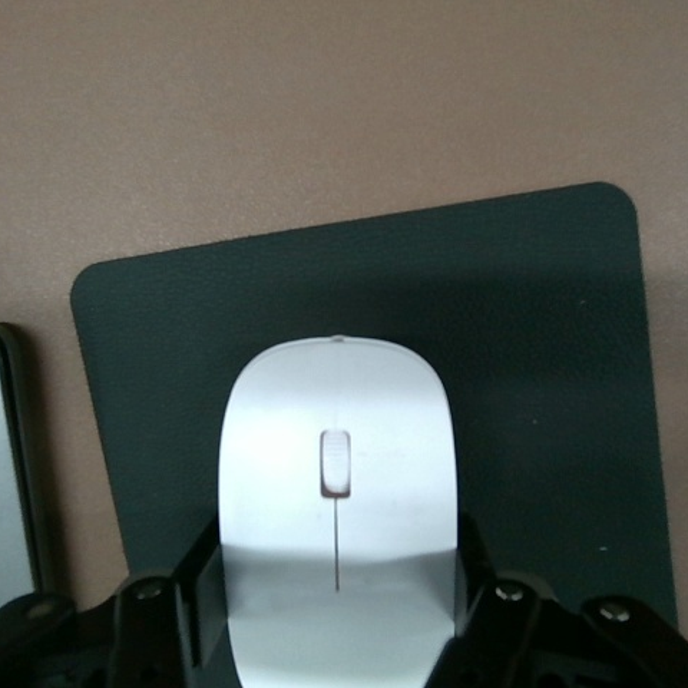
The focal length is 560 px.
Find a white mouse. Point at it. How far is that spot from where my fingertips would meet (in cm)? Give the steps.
Where the fingertips would meet: at (343, 560), depth ~ 16.4 cm
White mouse: at (337, 466), depth ~ 12.4 cm
Forward = object depth - fingertip depth = 12.4 - 16.4 = -4.0 cm
Right of the fingertips ~ 0.1 cm
Down from the fingertips ~ -3.6 cm
Straight-line distance = sqrt(forward**2 + right**2 + down**2) = sqrt((-4.0)**2 + 0.1**2 + (-3.6)**2) = 5.4 cm
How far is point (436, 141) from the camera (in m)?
0.154
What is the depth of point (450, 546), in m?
0.126
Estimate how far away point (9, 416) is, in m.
0.150
